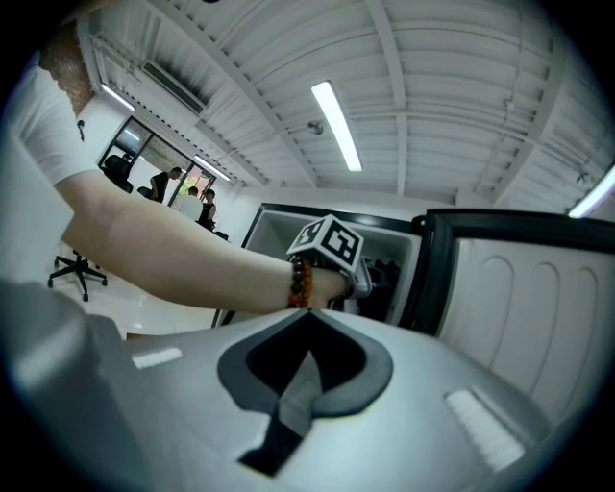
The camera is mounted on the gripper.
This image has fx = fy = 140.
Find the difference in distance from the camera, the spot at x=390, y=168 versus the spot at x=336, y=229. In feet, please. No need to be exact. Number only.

6

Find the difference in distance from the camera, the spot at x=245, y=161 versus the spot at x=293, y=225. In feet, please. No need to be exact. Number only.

10

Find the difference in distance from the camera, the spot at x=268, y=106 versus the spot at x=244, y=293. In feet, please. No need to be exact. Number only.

5

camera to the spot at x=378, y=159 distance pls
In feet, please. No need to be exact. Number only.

6

